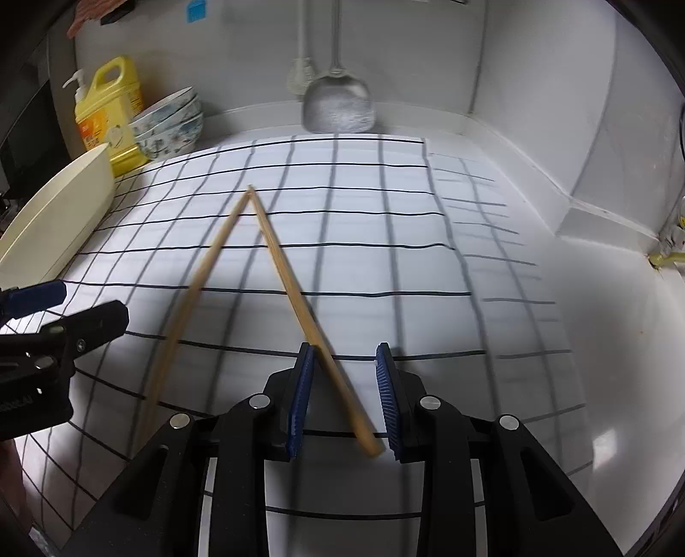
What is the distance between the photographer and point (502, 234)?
0.634 feet

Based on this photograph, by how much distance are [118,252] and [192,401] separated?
0.583 ft

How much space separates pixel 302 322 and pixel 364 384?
4.7 centimetres

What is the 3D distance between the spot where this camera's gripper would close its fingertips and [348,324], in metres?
0.022

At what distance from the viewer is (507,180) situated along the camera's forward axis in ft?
0.869

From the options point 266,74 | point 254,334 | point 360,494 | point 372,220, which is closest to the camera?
point 360,494

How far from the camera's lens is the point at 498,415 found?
0.344ft

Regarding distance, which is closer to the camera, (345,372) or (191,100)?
(345,372)

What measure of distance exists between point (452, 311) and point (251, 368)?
11.4cm

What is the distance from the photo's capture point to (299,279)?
6.25 inches

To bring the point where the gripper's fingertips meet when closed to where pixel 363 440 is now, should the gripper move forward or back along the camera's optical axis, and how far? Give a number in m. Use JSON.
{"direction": "back", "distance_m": 0.027}

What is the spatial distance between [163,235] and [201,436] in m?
0.196

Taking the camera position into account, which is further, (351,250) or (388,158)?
(388,158)

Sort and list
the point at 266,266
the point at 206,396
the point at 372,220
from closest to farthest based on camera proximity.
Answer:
1. the point at 206,396
2. the point at 266,266
3. the point at 372,220

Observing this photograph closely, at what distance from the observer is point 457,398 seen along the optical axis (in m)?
0.112

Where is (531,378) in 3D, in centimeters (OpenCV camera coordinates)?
(10.6, 4.9, 11.5)

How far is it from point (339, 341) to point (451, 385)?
6.2 cm

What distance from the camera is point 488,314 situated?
142 mm

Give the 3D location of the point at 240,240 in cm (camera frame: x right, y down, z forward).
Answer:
(-7.6, -3.8, 18.1)

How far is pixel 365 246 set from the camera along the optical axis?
0.174m

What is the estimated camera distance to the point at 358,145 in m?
0.247

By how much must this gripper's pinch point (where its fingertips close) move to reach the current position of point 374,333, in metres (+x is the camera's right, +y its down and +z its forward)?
(0.015, -0.015, 0.007)

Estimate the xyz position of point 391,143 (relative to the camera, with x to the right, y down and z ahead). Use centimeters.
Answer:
(5.0, -15.7, 24.4)

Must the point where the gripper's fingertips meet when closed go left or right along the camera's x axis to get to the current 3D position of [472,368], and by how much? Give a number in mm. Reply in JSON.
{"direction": "right", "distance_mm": 65}

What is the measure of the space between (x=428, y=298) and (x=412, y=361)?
0.041 m

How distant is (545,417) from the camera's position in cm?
10.0

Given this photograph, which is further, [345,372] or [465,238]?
[465,238]
